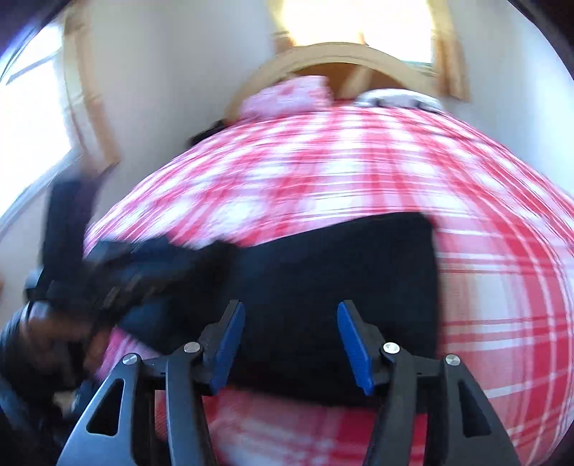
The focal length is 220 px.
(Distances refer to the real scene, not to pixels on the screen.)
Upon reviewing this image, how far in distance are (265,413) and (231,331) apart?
0.081 m

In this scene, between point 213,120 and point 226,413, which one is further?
point 213,120

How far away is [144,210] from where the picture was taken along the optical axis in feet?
1.545

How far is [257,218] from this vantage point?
1.059 feet

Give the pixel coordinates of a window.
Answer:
[22,118]

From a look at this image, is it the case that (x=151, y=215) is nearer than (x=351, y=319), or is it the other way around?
(x=351, y=319)

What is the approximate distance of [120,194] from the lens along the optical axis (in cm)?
128.5

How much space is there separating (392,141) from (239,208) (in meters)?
0.461

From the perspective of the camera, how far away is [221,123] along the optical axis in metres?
1.769

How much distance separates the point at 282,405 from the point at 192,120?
93.23 inches

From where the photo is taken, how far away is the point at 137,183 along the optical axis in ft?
4.648

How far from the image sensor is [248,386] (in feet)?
0.403

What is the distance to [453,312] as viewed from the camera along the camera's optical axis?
13.2 cm

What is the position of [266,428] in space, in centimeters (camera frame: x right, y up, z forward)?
(-1.5, -11.8, 10.8)

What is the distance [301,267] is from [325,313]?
0.041 m

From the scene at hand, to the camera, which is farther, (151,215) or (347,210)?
(151,215)

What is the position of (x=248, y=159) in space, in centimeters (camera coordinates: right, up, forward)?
(-11.1, 24.3, 56.3)

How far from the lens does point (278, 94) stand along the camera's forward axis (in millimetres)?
1146
